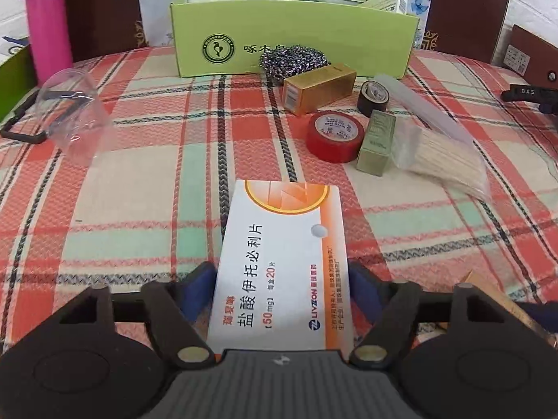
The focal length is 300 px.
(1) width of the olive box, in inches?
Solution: about 0.9 inches
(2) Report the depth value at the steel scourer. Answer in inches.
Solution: about 11.1 inches
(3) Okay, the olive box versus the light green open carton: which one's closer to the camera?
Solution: the olive box
